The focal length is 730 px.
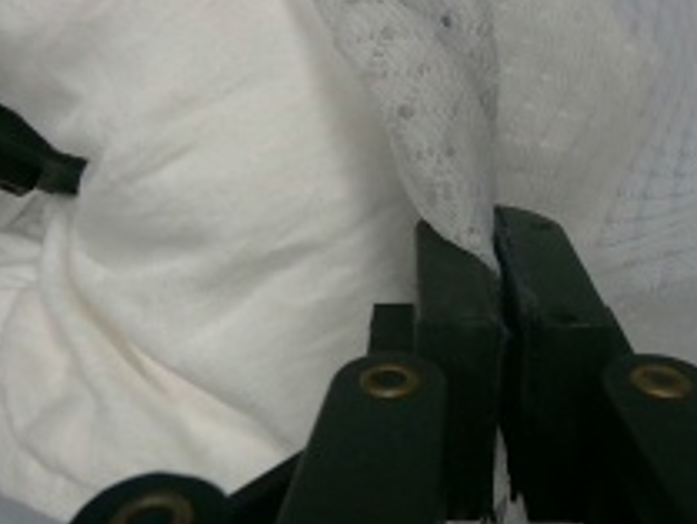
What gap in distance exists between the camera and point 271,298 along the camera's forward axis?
133 millimetres

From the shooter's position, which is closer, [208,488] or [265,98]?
[208,488]

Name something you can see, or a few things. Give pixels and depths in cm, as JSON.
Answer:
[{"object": "garment", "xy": [178, 75], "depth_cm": 12.6}]

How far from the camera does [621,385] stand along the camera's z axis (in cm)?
7.0

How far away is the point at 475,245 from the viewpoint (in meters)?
0.096

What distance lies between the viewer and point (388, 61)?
0.099 metres

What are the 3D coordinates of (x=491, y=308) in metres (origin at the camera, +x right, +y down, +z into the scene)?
(0.016, 0.005, 0.081)

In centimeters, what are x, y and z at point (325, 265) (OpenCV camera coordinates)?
(-0.4, 0.0, 12.9)

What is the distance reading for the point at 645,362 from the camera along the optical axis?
0.074 metres

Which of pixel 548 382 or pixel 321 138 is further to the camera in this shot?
pixel 321 138

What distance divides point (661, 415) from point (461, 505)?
0.027 m

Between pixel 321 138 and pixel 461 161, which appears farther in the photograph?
pixel 321 138

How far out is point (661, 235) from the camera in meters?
0.219

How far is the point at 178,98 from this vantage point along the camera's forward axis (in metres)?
0.127

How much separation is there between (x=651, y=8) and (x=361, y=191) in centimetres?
17.7

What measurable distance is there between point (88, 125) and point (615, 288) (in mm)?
154

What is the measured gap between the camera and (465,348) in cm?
7.9
